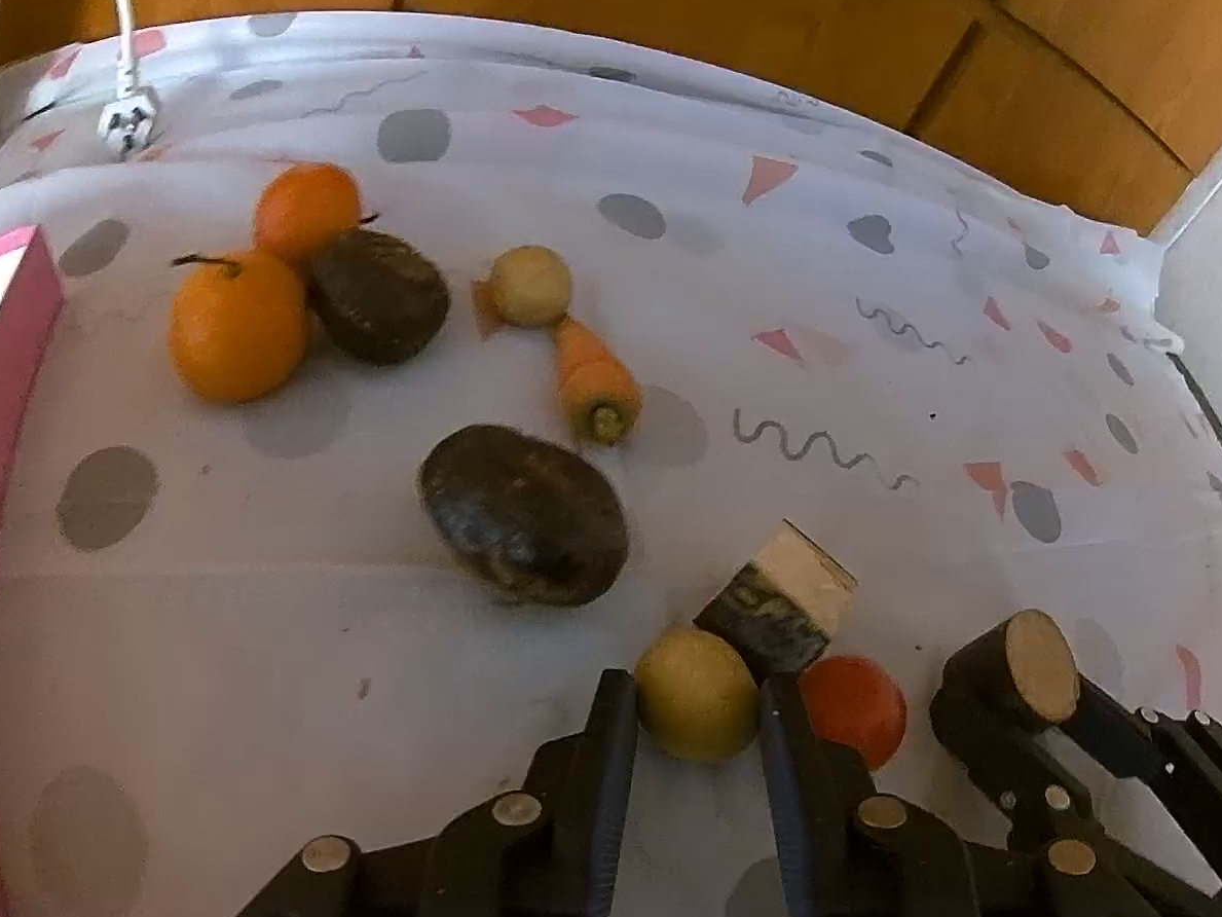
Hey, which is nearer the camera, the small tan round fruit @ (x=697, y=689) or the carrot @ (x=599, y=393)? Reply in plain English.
That would be the small tan round fruit.
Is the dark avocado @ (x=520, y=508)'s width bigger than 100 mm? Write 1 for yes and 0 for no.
0
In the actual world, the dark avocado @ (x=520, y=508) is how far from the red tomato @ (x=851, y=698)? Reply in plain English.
Just about 79 mm.
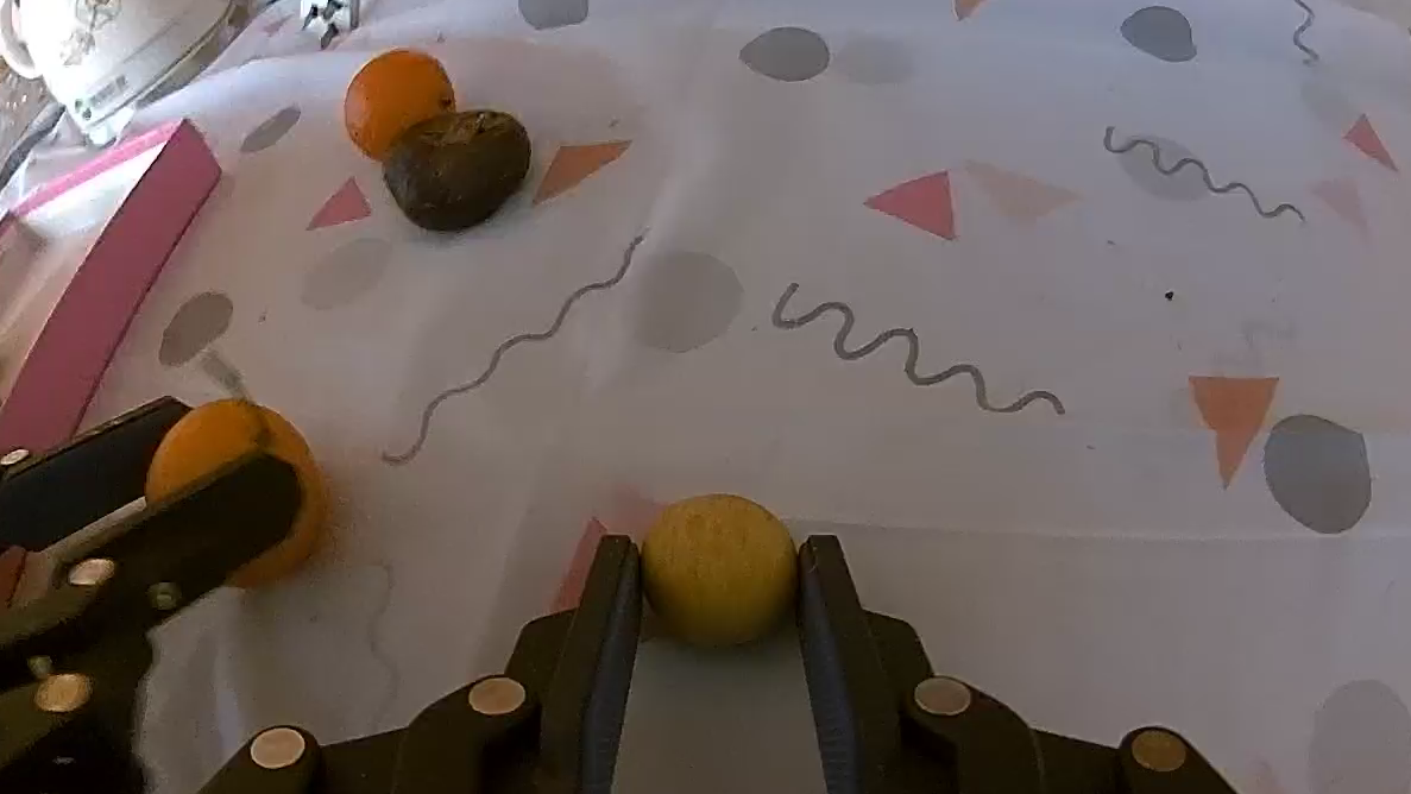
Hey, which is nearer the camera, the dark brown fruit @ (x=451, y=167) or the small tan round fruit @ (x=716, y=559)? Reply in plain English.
That would be the small tan round fruit.
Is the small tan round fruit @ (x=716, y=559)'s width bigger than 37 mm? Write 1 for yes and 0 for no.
0
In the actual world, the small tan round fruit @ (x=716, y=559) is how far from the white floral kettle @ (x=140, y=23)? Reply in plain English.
Just about 481 mm.
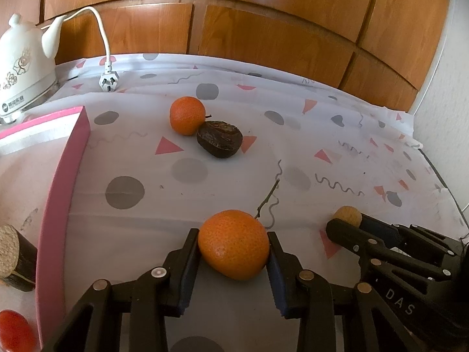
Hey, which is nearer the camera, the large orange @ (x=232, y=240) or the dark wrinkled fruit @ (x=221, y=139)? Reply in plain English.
That would be the large orange.
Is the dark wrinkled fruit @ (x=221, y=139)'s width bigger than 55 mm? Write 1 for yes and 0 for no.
0
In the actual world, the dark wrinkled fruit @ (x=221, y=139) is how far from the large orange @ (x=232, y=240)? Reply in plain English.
Just about 99 mm.
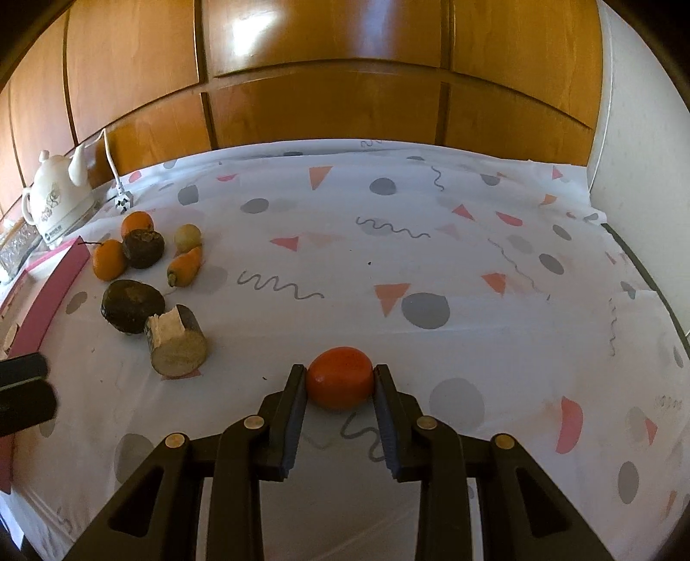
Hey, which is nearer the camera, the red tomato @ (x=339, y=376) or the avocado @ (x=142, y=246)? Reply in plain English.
That would be the red tomato.
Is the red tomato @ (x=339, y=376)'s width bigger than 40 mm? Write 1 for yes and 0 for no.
0
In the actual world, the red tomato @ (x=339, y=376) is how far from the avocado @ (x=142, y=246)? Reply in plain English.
Just about 205 mm.
